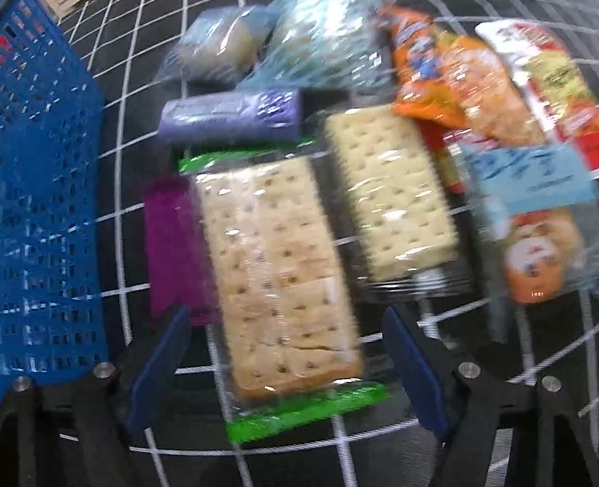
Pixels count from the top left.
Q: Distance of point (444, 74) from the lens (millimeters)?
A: 121mm.
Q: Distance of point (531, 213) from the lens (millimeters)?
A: 102mm.
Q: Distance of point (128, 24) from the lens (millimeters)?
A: 209mm.
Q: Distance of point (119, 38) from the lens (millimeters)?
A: 205mm.
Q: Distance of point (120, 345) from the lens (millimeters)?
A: 144mm.
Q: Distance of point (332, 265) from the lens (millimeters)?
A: 124mm.
